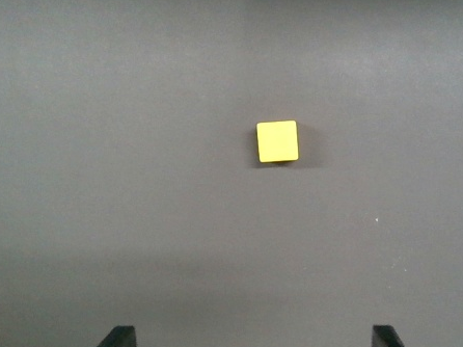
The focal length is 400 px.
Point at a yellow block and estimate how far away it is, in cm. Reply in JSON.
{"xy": [277, 136], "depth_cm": 51.1}
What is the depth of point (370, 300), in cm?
59.0
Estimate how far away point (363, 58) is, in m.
0.541
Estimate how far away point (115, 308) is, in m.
0.615
